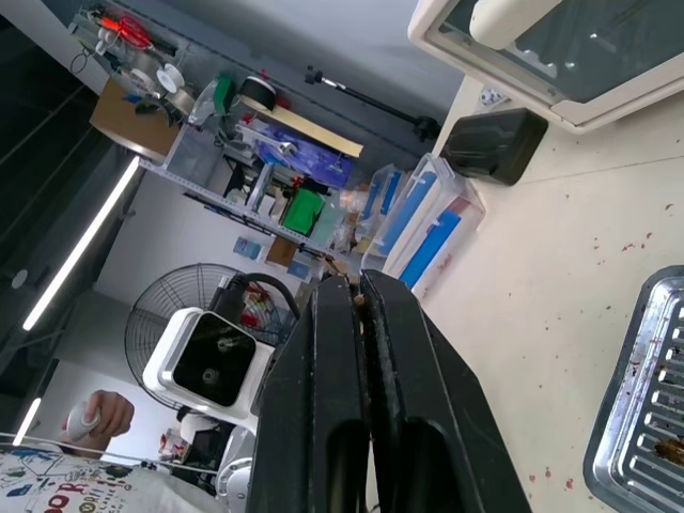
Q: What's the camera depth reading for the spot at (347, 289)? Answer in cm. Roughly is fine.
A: 8 centimeters
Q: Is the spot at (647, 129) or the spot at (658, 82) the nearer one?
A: The spot at (658, 82)
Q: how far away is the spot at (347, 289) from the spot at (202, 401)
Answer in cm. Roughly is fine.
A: 18 centimeters
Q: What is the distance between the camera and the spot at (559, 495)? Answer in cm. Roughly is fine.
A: 26 centimeters
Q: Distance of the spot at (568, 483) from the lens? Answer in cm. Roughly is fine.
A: 25 centimeters
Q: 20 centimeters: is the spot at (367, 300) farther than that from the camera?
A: No
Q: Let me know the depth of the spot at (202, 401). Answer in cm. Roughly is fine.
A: 23 centimeters
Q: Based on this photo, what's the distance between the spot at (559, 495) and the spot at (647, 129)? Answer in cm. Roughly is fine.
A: 27 centimeters
